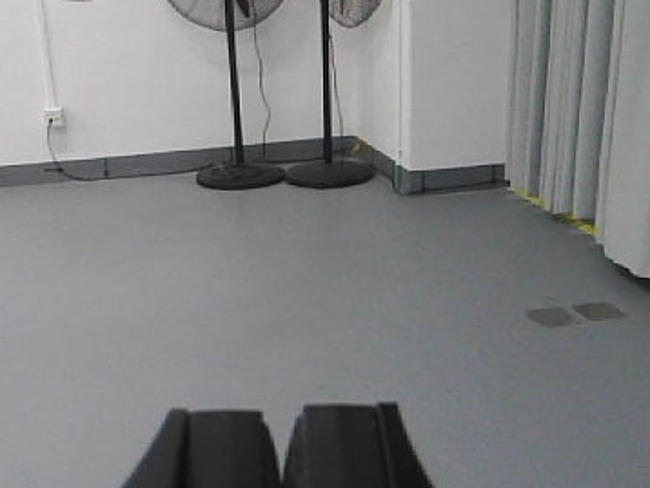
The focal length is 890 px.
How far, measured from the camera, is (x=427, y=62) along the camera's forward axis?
3.44 metres

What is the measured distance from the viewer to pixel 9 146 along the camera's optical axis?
3886mm

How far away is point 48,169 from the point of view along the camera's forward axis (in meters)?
3.95

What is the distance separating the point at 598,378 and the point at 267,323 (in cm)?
84.2

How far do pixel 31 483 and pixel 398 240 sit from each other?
164.1 centimetres

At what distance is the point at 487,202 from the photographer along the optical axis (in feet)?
11.25

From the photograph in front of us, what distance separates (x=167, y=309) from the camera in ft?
8.29

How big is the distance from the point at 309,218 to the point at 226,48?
1.07 metres

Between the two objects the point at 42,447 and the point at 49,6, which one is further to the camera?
the point at 49,6

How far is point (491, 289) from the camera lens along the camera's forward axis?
102.82 inches

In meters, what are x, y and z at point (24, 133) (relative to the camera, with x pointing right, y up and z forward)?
(-1.313, 0.485, 3.884)

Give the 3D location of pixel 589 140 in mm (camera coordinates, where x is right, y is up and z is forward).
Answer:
(848, 332, 2944)

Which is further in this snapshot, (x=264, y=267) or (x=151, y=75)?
(x=151, y=75)

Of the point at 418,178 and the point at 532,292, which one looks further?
the point at 418,178

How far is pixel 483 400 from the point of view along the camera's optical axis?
6.525ft

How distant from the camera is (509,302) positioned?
2517mm

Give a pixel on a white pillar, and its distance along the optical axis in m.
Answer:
(462, 9), 3.400 m

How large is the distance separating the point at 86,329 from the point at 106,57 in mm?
1814
